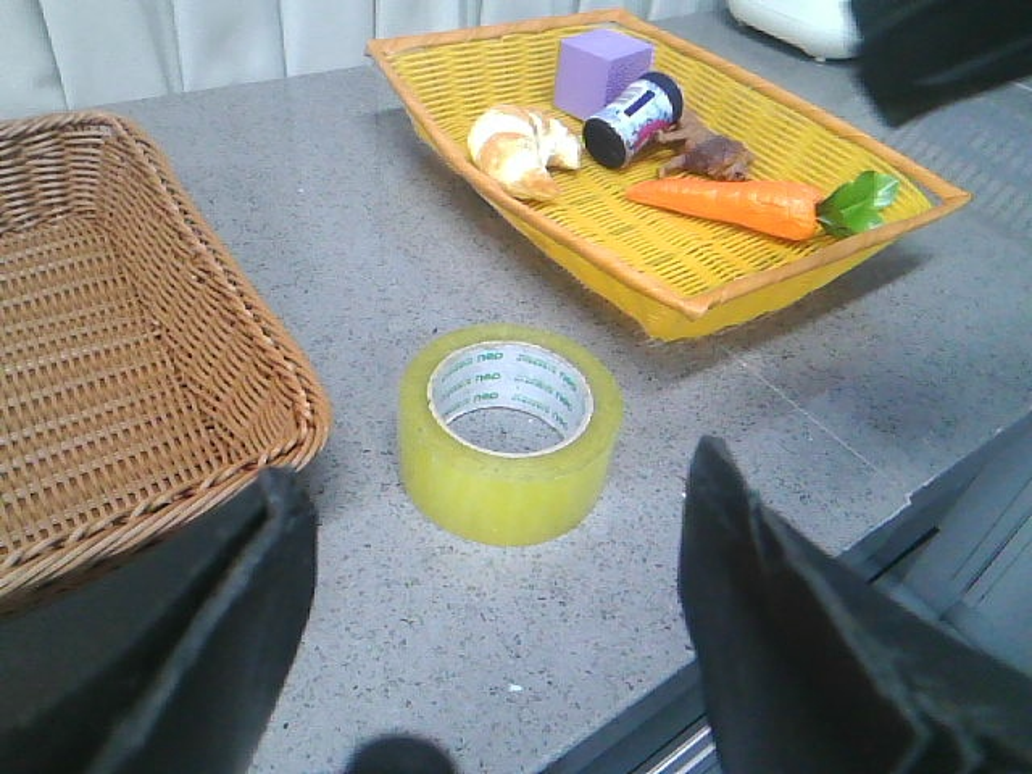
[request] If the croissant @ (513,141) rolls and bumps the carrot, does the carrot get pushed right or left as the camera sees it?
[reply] right
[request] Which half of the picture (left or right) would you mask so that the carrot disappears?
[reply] right
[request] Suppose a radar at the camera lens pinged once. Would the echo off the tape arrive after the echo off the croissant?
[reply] no
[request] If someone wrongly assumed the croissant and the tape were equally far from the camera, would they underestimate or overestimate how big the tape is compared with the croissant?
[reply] overestimate
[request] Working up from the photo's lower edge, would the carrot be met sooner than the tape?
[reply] no
